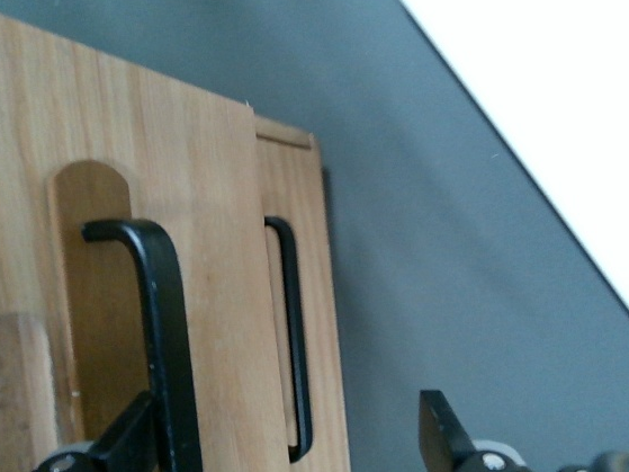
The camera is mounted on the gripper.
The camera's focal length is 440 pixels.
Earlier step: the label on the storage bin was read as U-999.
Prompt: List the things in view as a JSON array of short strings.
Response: ["wooden panels", "black handles", "grey surface", "bright white area", "black gripper parts"]

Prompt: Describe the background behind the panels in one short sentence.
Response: The background is a plain grey surface with a bright white area beyond its slanted edge.

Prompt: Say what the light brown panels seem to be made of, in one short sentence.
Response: They seem to be made of wood.

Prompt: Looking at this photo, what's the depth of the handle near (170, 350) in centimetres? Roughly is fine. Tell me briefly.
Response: Roughly 13 cm from the viewpoint.

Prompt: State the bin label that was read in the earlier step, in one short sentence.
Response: The bin label was read as U-999.

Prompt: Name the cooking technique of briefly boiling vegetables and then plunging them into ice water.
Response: Blanching

